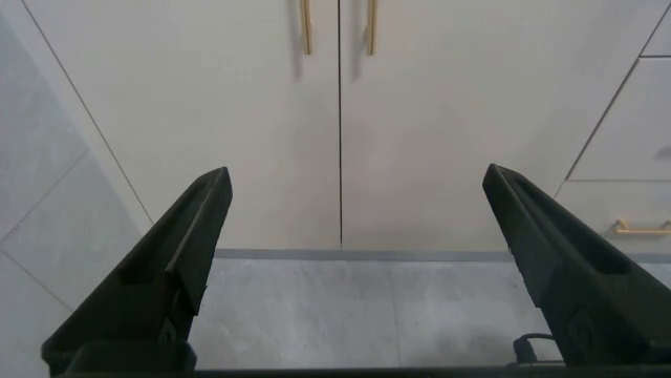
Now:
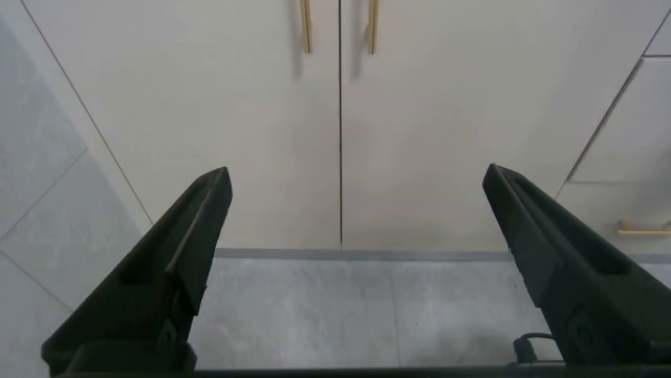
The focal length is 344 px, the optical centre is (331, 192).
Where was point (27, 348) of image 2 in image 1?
[28, 348]
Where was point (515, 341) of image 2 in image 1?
[514, 342]
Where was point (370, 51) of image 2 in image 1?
[369, 53]
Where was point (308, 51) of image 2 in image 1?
[308, 53]
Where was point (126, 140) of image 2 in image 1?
[127, 141]
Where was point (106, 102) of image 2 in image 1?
[107, 103]
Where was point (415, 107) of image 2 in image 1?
[414, 108]
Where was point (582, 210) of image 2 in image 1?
[581, 210]
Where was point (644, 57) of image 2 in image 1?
[640, 57]
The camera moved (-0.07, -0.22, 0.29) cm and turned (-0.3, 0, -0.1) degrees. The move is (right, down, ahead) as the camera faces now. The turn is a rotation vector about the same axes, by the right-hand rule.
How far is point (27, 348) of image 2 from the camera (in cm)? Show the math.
In image 1: (28, 348)
Lens distortion: small
Without the rotation = (28, 348) rotated by (0.3, 0, 0.1) degrees = (28, 345)
Shift in y = 345 − 348 = -3 px, too small to triangulate
Depth ≈ 50.4 cm
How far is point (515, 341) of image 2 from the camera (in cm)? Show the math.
In image 1: (514, 342)
Lens distortion: small
Without the rotation = (514, 342) rotated by (0.3, 0, 0.1) degrees = (513, 340)
Shift in x = 513 − 515 = -2 px, too small to triangulate
Depth ≈ 70.8 cm
